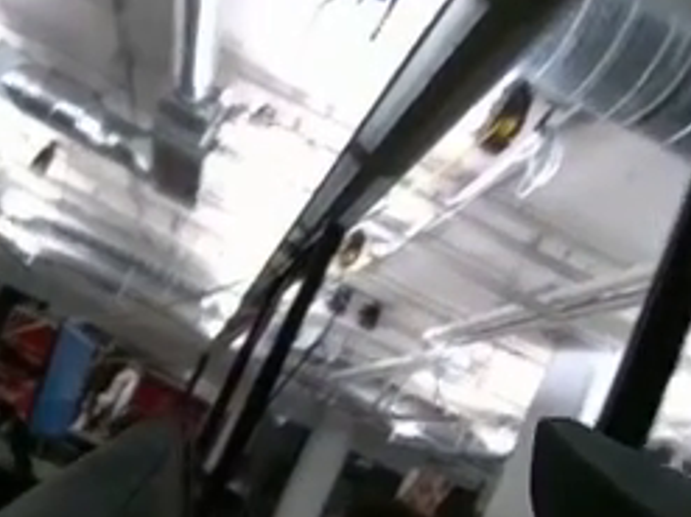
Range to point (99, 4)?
About 4.83 m.
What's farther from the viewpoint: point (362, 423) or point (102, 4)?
Point (362, 423).
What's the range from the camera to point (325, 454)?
About 5.93 m.
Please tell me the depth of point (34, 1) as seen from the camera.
About 5.01 m.
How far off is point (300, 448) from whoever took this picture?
About 5.97 m.
